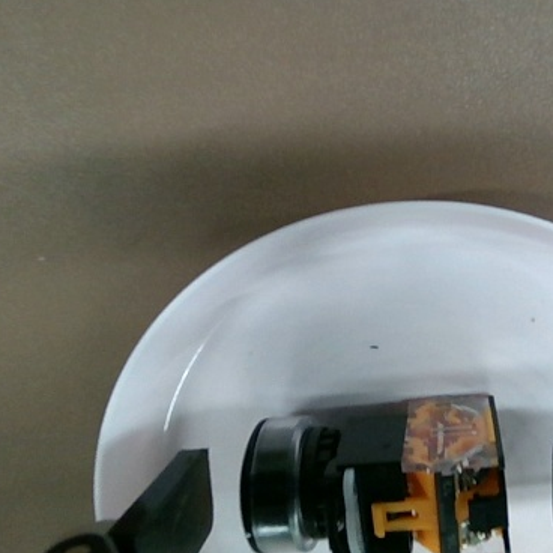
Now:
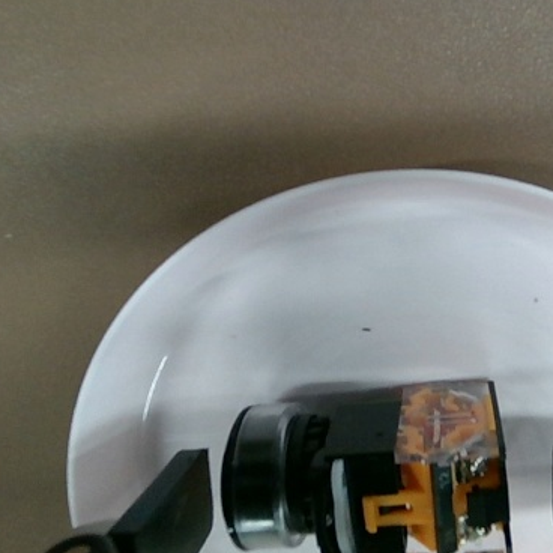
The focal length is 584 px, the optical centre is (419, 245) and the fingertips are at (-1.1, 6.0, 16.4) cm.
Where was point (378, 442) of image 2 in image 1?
[386, 453]
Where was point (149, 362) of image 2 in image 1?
[171, 378]
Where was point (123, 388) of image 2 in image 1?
[147, 402]
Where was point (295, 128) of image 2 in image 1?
[308, 159]
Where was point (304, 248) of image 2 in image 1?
[316, 272]
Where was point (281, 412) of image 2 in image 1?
[295, 424]
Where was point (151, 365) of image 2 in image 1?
[172, 381]
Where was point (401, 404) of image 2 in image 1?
[407, 418]
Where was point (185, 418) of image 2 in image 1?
[204, 430]
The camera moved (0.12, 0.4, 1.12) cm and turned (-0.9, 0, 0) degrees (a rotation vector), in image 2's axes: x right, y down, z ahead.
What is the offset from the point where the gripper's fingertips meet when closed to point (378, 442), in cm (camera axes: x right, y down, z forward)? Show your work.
In image 1: (386, 453)
Lens distortion: small
Without the rotation = (386, 453) rotated by (0.9, 0, 0) degrees = (386, 443)
Shift in x = 386 − 378 = 8 px, too small to triangulate
Depth ≈ 13.3 cm
Right of the camera = (x − centre x) × depth / focal length = (378 − 419) × 13.3 / 584 = -0.9 cm
Down from the camera = (y − centre y) × depth / focal length = (442 − 245) × 13.3 / 584 = 4.5 cm
Offset = (right, down, depth) − fingertips = (-0.9, 4.5, 13.3) − (-1.1, 6.0, 16.4) = (0.2, -1.5, -3.1) cm
If I closed now, would that point be between the fingertips? no
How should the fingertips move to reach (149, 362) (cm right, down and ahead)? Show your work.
In image 1: (171, 378)
Lens distortion: small
Without the rotation = (171, 378) rotated by (0.9, 0, 0) degrees = (172, 368)
Shift in x = 172 − 149 = 23 px
Pixels from centre = 172 − 419 = -247 px
Depth = (focal length × move right − pixels from centre × move ahead) / shift = (584 × 0.12 − (-247) × 1.12) / 23 = (70.08 − (-276.64)) / 23 = 346.72 / 23 = 15.1 cm
Right of the camera = (x − centre x) × depth / focal length = (149 − 419) × 15.1 / 584 = -7.0 cm
Down from the camera = (y − centre y) × depth / focal length = (362 − 245) × 15.1 / 584 = 3.0 cm
Offset = (right, down, depth) − fingertips = (-7.0, 3.0, 15.1) − (-1.1, 6.0, 16.4) = (-5.9, -3.0, -1.3) cm
If I closed now, would that point be between the fingertips? no
